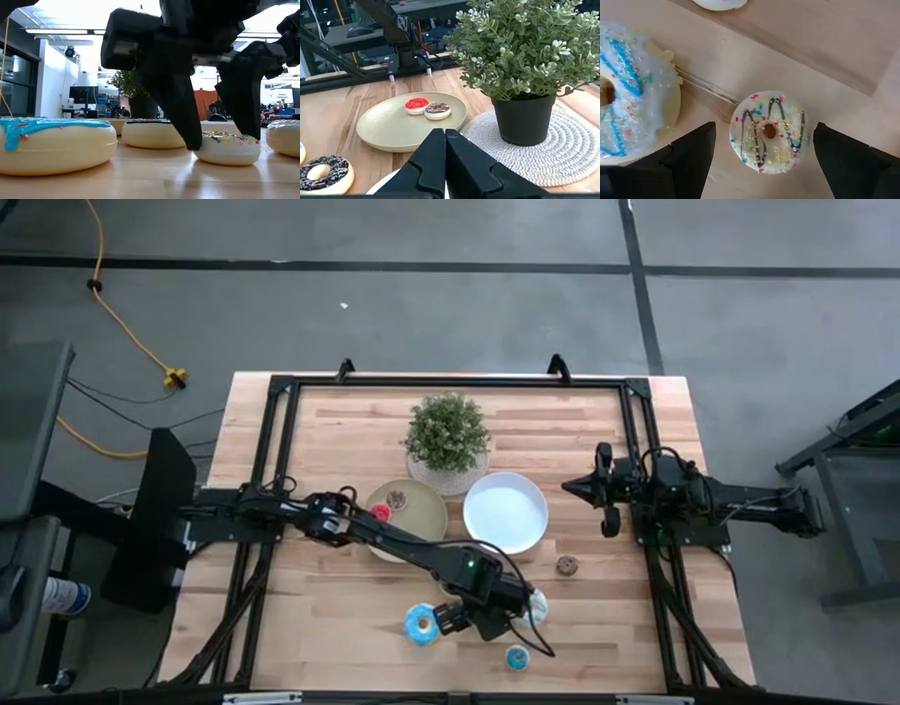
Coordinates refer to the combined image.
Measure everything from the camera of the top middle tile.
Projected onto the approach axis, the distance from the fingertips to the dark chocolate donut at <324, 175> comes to 8 inches.
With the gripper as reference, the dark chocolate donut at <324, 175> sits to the left.
